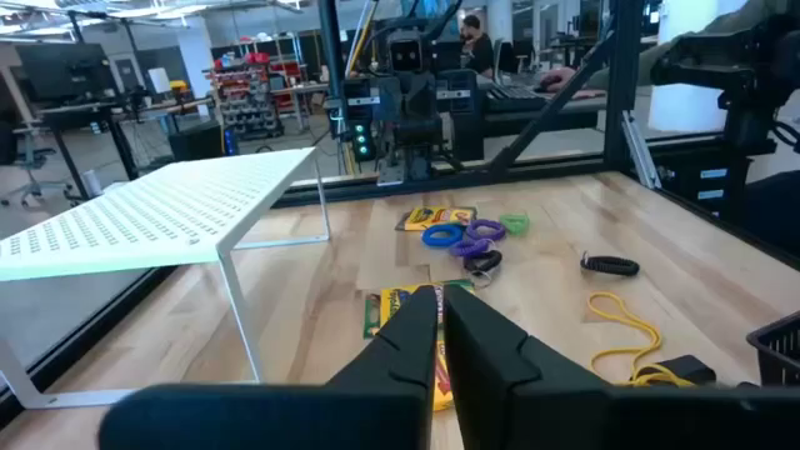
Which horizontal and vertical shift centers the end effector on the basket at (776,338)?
right 0.228 m, then down 0.098 m
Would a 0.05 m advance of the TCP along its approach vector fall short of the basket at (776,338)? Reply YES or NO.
YES
